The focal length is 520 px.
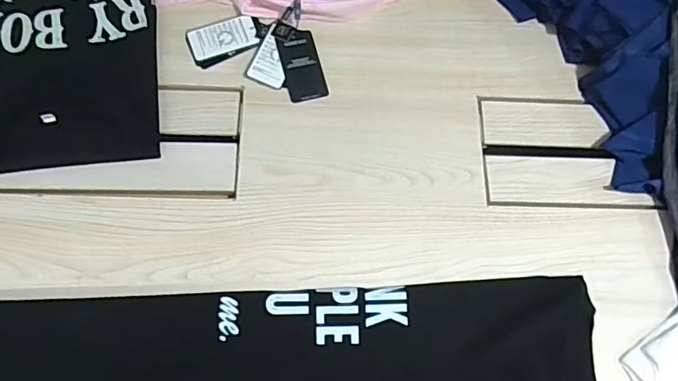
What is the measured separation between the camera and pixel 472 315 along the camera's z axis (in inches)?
22.28

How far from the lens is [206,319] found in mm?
558

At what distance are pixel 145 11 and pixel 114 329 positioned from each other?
0.39m

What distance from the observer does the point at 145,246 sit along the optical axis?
584 millimetres

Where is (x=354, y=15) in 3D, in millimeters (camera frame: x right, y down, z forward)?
(21, -233, 690)

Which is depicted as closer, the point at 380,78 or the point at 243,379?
the point at 243,379

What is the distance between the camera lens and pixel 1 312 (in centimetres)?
55.0

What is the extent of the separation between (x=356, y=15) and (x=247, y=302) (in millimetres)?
398

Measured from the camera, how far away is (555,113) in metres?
0.68

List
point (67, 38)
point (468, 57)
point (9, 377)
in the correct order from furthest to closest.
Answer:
point (468, 57), point (67, 38), point (9, 377)

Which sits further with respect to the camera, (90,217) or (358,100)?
(358,100)

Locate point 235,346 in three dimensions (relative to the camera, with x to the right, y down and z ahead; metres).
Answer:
(-0.111, 0.167, 0.552)

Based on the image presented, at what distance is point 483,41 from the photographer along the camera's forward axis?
0.71 m

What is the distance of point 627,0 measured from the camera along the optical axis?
0.64 metres

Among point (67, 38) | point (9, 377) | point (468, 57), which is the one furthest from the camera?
point (468, 57)

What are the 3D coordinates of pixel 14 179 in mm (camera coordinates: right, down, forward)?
(-379, -13, 602)

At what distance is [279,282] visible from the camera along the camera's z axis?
0.58 meters

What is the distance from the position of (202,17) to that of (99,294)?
0.37 metres

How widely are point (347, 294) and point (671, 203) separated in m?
0.41

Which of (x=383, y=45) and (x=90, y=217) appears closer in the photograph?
(x=90, y=217)

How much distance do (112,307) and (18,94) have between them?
27.4cm

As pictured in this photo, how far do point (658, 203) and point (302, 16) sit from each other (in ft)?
1.66

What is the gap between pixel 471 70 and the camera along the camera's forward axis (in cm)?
68.8
